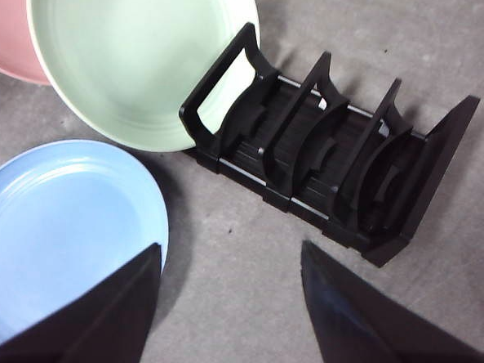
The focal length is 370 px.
Looking down from my wrist, is the black rack at (286, 163) off to my left? No.
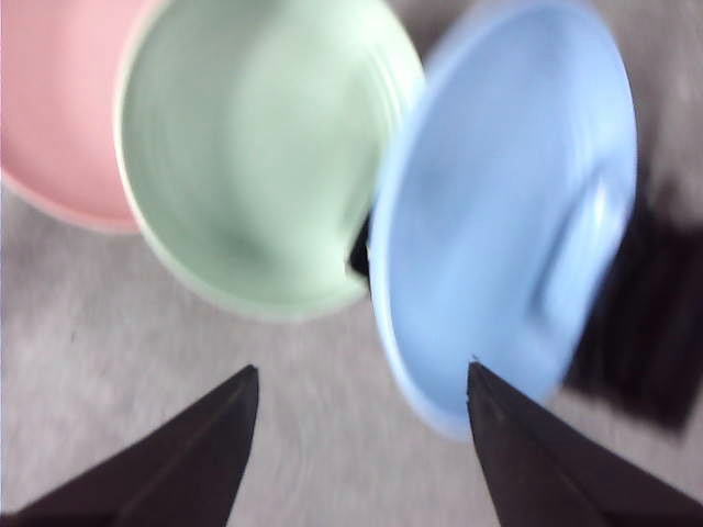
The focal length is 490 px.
Looking down from my wrist, is the pale green plate at (261, 109) off to my left? Yes.
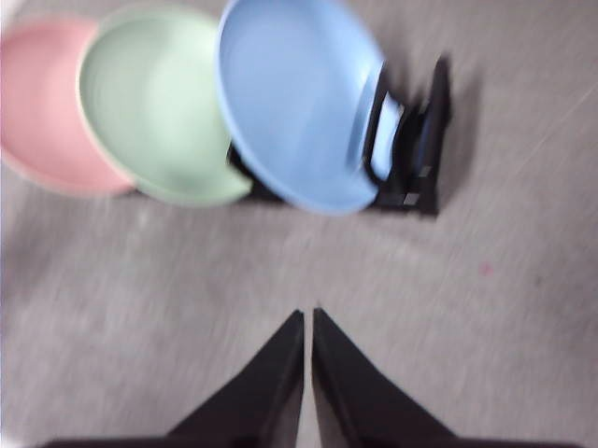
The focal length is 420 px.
Looking down from my wrist, is the green plate at (150, 107) off to my left? Yes.
